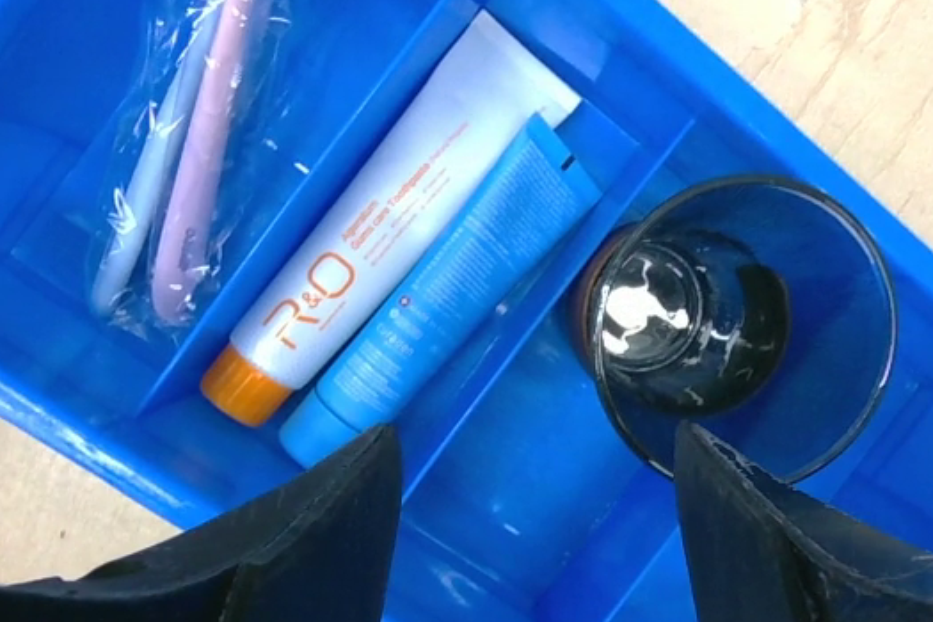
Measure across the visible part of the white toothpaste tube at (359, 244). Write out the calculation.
Physical size ≈ 16.8 cm
Edge pixels: (215, 403), (531, 56)
Size in pixels = √((531 - 215)² + (403 - 56)²) = 469 px
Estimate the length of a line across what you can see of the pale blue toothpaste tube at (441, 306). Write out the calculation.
Physical size ≈ 3.0 cm
Edge pixels: (406, 278), (471, 331)
Size in pixels = √((471 - 406)² + (331 - 278)²) = 84 px
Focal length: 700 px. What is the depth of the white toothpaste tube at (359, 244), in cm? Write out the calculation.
Distance from the camera = focal length · physical size / size in pixels = 700 · 16.8 / 469 = 25.1 cm
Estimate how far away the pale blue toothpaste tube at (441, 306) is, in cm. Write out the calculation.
Distance from the camera = focal length · physical size / size in pixels = 700 · 3.0 / 84 = 25.0 cm
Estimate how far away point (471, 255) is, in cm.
24.9
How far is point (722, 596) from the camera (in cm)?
10.7
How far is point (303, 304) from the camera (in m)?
0.24
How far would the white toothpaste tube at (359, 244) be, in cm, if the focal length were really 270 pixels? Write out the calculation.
Distance from the camera = focal length · physical size / size in pixels = 270 · 16.8 / 469 = 9.7 cm
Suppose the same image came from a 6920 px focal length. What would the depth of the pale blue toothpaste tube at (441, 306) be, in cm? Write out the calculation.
Distance from the camera = focal length · physical size / size in pixels = 6920 · 3.0 / 84 = 247.1 cm
